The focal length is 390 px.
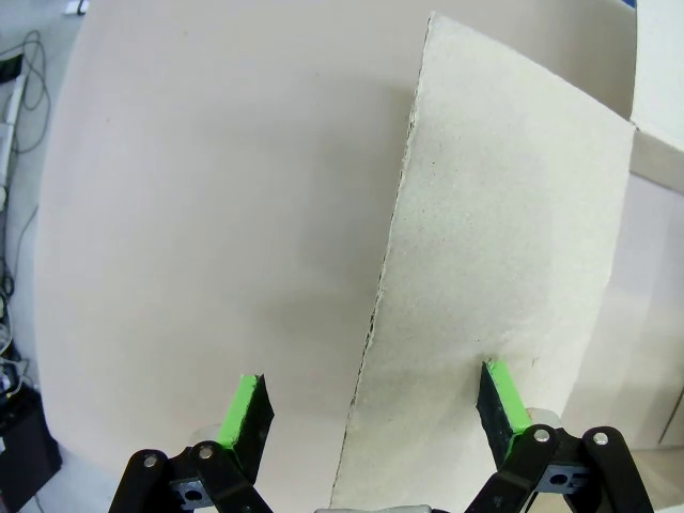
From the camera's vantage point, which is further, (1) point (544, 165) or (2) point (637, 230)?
(2) point (637, 230)

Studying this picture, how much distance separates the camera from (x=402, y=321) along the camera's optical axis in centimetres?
13.0

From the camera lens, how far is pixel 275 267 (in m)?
0.28

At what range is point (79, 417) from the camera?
1.086ft

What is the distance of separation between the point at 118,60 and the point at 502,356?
1.165ft

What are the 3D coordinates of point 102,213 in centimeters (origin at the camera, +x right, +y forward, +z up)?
(-20.6, 28.8, 4.2)

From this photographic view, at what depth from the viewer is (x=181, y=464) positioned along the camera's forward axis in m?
0.10

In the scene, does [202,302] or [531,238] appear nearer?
[531,238]

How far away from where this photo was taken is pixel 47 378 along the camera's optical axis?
0.33 metres

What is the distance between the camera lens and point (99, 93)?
0.886 ft

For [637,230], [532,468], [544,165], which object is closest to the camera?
[532,468]

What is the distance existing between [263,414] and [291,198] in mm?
171

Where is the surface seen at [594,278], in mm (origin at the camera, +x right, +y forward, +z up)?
(111, 146, -7)

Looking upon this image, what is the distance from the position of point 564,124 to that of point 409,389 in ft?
0.39

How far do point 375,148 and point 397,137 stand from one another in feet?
0.06

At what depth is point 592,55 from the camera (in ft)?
0.76

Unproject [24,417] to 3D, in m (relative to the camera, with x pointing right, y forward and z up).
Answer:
(-1.308, 1.111, -0.638)

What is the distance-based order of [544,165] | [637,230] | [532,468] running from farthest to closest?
[637,230] > [544,165] > [532,468]

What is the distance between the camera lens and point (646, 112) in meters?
0.15

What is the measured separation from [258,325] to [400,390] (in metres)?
0.18

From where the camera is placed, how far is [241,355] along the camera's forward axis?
297mm

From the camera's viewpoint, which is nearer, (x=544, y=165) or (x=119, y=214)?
(x=544, y=165)

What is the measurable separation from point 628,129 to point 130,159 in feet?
1.10
